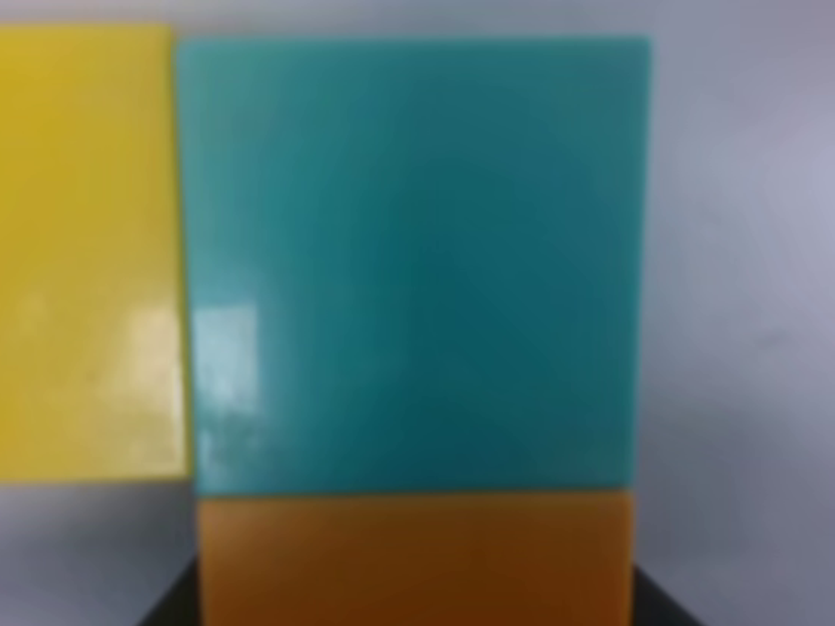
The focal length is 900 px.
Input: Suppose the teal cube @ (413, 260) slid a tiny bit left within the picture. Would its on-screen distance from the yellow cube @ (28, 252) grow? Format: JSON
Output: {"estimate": "no"}
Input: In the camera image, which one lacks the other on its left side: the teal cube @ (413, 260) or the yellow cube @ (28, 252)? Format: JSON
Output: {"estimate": "the yellow cube"}
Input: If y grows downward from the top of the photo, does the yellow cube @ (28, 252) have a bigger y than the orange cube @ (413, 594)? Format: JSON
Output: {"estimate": "no"}
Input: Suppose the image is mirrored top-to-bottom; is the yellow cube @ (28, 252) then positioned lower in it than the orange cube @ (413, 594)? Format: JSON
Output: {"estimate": "yes"}
